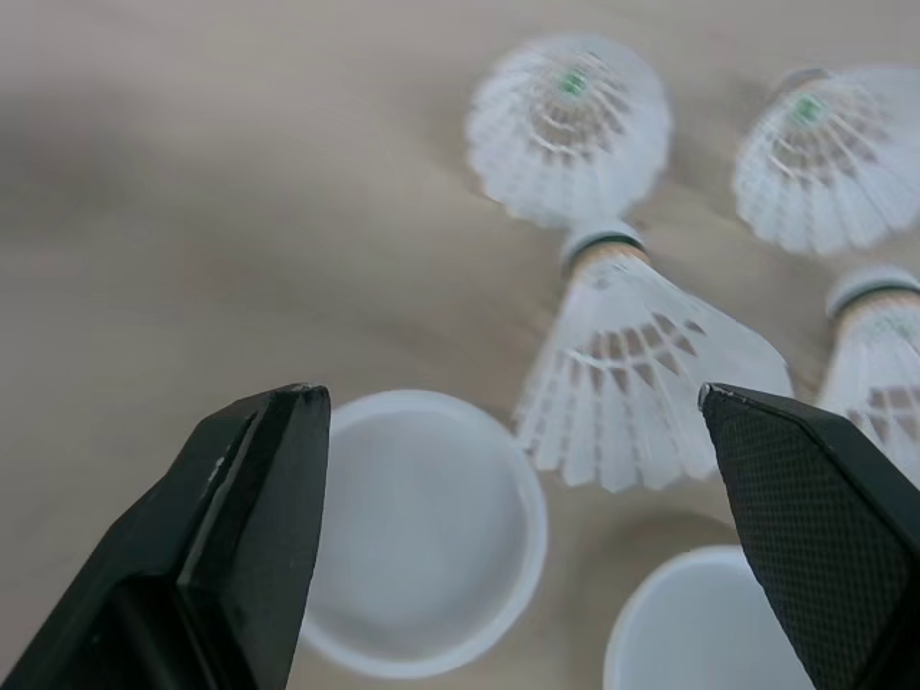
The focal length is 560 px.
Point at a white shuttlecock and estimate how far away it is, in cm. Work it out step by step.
Pixel: (569, 118)
Edge pixels: (469, 151), (668, 108)
Size in the image = √((668 − 469)² + (151 − 108)²) = 204 px
Physical size ≈ 6.9 cm
Distance from the camera = focal length × physical size / size in the image = 560 × 6.9 / 204 = 18.9 cm
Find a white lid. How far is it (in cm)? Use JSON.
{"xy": [433, 539], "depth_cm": 13.1}
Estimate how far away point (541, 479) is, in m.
0.141
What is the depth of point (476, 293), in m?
0.171
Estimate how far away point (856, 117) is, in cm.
18.4
